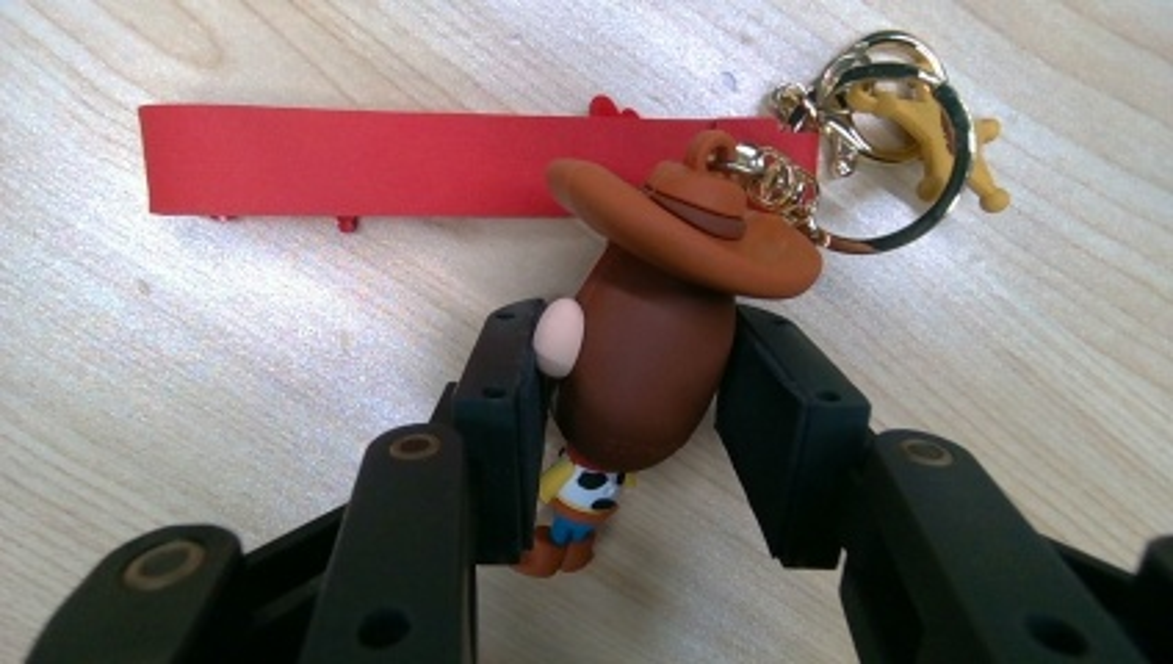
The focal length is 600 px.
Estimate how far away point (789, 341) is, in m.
0.083
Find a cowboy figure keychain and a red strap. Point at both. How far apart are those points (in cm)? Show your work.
Cowboy figure keychain: pixel (706, 214), depth ≈ 6.9 cm
Red strap: pixel (242, 159), depth ≈ 8.9 cm
Difference in the image plane ≈ 6.6 cm
Depth difference = 8.9 − 6.9 = 2.0 cm
Total distance = √(difference in the image plane² + depth difference²) = √(6.6² + 2.0²) = 6.9 cm
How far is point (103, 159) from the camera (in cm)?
10.0
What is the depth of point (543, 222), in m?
0.106
